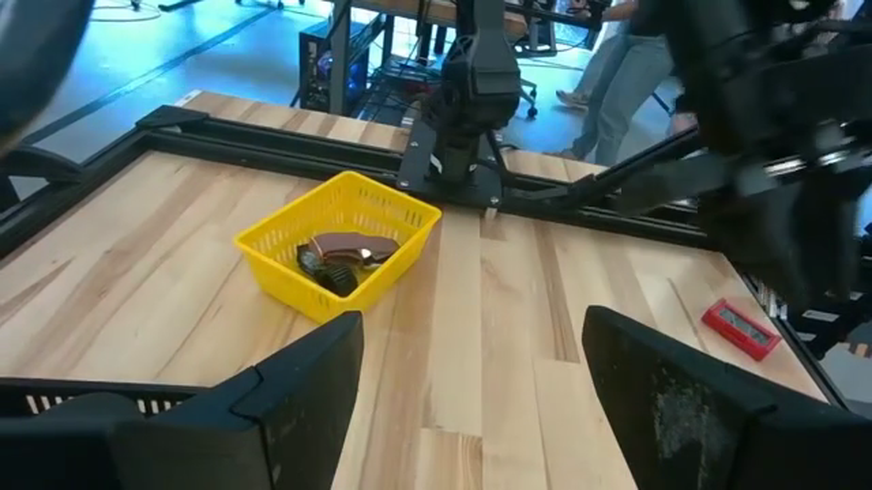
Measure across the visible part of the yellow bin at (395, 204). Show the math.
Actual size ≈ 16.0 cm
Opposite edges: (266, 293), (417, 200)
Size in pixels = √((417 − 266)² + (293 − 200)²) = 177 px
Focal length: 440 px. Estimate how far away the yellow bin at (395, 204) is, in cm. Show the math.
Distance = focal length × actual size ÷ size in pixels = 440 × 16.0 ÷ 177 = 39.8 cm
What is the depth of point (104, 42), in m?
2.923
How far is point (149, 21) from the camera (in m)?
3.362
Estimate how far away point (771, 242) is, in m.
0.243
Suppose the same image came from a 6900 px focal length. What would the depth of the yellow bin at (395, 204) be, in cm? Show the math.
Distance = focal length × actual size ÷ size in pixels = 6900 × 16.0 ÷ 177 = 623.7 cm
